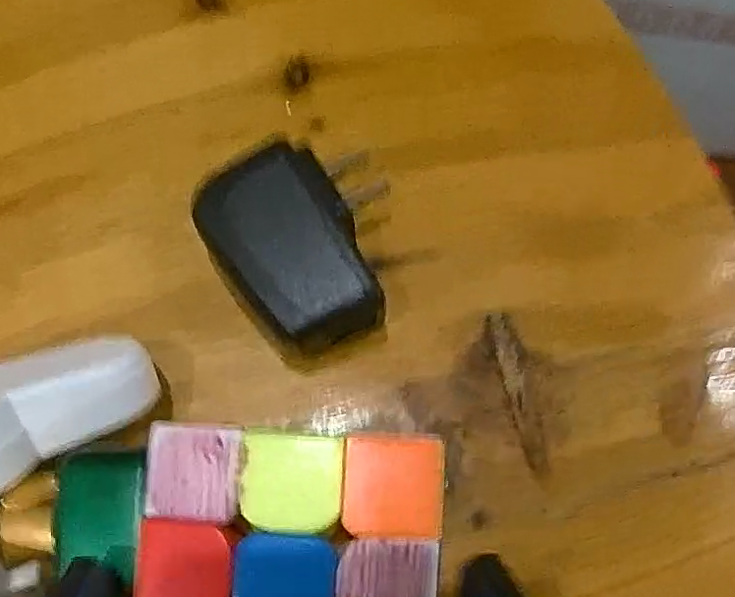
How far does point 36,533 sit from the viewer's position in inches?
4.57

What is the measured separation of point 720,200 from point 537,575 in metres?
0.146

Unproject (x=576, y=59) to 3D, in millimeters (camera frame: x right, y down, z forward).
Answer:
(83, -96, 216)

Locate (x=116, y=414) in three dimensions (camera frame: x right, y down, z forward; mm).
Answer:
(-61, 27, 136)

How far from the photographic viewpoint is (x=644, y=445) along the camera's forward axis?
6.22 inches

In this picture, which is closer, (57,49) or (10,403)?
(10,403)

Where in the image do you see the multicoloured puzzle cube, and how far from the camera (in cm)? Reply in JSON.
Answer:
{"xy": [290, 578], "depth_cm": 9.4}

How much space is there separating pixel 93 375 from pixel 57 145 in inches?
4.45

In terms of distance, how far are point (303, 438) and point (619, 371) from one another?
0.106m

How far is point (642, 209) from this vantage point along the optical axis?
0.189 meters

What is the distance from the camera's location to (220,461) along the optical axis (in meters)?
0.102

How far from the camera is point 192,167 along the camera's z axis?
194 millimetres

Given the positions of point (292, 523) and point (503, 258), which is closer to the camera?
point (292, 523)

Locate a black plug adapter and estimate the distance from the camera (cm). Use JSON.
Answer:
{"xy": [290, 254], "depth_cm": 15.4}

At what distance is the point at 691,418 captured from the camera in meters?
0.161

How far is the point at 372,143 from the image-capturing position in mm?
197

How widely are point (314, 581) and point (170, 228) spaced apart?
127mm

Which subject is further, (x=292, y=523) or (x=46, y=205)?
(x=46, y=205)

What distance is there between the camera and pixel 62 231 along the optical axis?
18.5 cm
